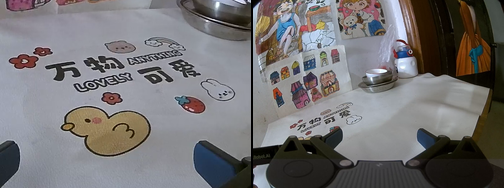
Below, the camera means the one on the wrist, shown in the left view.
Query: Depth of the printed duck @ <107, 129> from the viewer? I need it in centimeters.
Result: About 21.8 centimeters from the camera.
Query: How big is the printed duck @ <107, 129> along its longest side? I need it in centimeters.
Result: around 7.2 centimeters
